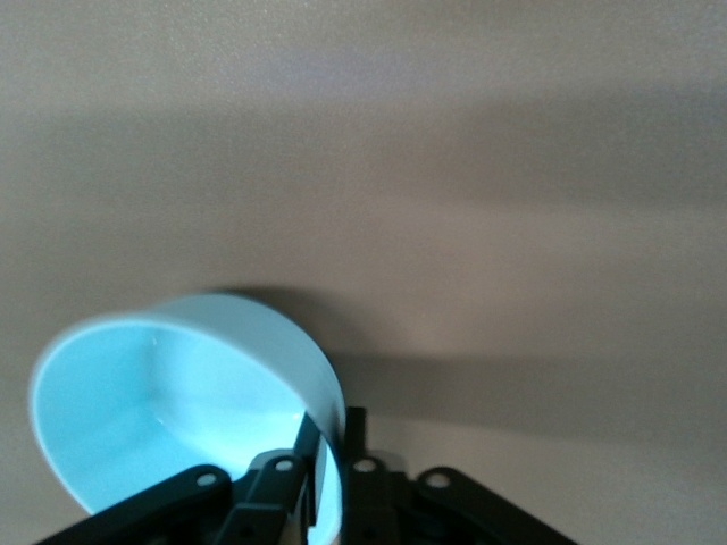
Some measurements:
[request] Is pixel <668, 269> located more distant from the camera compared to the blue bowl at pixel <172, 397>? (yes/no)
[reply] no
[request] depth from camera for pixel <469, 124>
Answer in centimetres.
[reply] 13.4 cm
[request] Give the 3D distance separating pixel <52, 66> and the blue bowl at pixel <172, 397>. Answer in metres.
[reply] 0.139 m
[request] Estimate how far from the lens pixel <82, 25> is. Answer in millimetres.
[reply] 146 mm
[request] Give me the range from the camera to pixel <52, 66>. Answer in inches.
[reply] 6.1 in
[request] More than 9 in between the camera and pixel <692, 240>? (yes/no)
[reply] no
